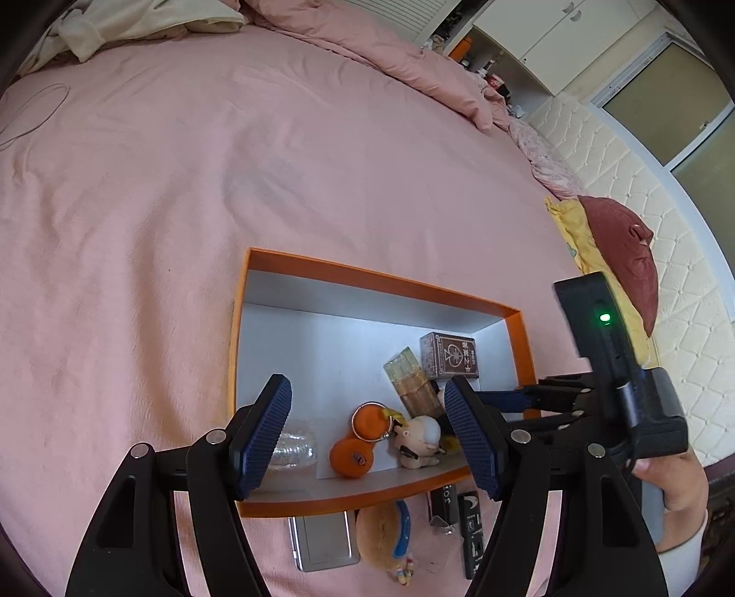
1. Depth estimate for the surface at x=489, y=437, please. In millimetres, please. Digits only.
71
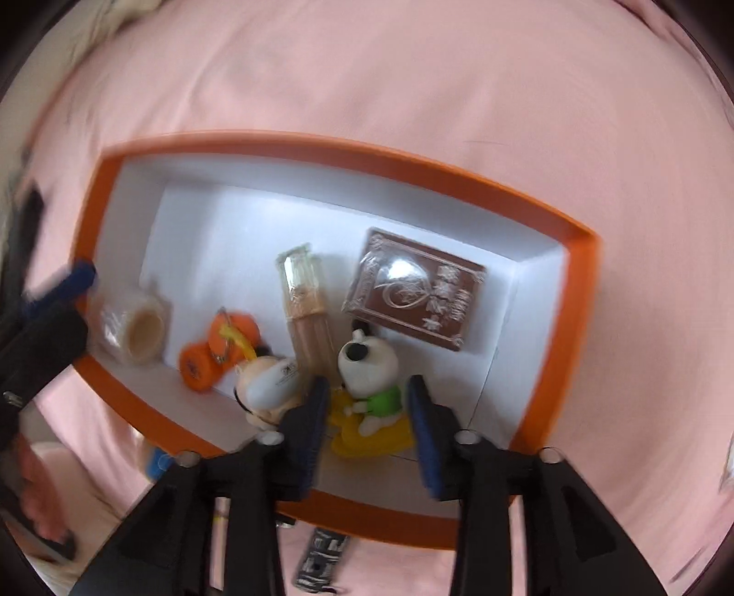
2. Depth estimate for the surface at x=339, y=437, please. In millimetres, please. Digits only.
119
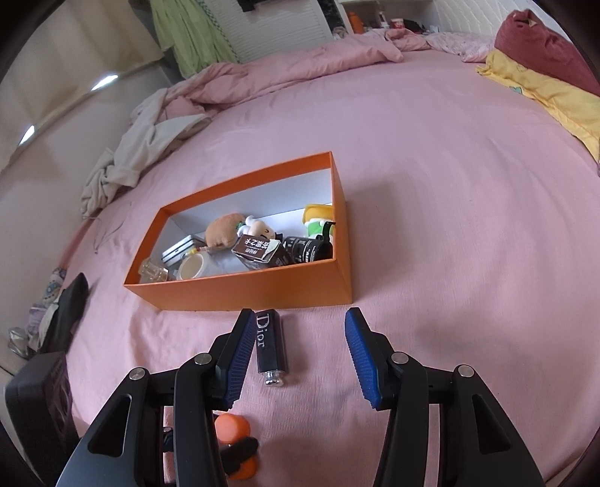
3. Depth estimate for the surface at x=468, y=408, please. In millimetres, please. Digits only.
44
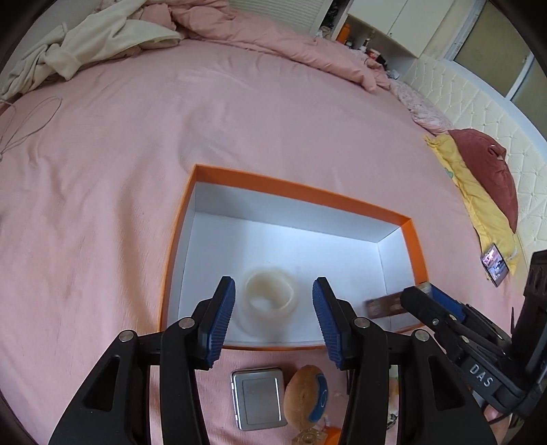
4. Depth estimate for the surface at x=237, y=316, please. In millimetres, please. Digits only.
167
